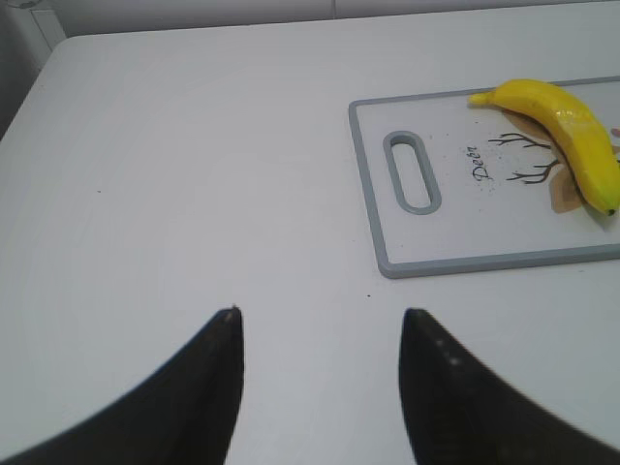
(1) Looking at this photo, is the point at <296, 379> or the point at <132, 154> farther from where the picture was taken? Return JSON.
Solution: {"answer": "point at <132, 154>"}
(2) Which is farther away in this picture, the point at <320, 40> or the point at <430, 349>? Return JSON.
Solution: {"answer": "point at <320, 40>"}
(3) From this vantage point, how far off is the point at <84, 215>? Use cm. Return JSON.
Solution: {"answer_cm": 45.9}
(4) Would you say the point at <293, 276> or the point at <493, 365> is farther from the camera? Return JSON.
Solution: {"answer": "point at <293, 276>"}
